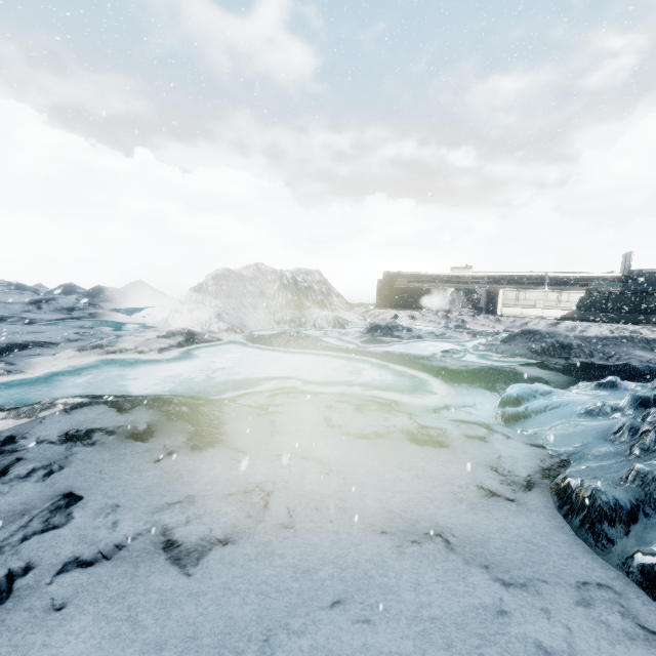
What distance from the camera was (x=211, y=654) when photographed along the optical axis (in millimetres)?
3326

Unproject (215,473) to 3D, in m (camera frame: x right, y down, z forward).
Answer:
(-2.19, 2.82, 6.39)

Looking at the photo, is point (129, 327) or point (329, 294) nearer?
point (129, 327)

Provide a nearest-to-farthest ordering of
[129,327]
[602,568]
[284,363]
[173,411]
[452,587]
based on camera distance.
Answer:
[452,587]
[602,568]
[173,411]
[284,363]
[129,327]

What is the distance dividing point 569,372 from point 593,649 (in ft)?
40.8

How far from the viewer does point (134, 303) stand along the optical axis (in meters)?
45.8

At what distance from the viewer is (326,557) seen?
4539mm

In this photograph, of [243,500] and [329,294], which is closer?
[243,500]

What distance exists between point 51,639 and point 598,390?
1379 centimetres

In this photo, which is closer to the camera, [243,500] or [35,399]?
[243,500]

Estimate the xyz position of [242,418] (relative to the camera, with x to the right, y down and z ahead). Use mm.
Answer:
(-2438, 2584, 9344)

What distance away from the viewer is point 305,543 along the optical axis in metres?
4.76

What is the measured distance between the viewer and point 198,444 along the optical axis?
7316mm

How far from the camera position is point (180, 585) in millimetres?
4062

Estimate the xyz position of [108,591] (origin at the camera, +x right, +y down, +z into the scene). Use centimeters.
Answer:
(-265, 318, 395)

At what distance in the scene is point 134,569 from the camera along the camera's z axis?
4.24 meters

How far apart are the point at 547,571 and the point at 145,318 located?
114 ft

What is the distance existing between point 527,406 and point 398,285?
32.2m

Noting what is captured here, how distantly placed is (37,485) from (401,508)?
20.3 feet

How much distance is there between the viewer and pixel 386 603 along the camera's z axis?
3.88 meters

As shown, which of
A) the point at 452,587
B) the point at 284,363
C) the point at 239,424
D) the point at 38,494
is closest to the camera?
the point at 452,587

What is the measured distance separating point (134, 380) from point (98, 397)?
17.6 ft

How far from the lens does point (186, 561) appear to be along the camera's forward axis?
4.38 metres
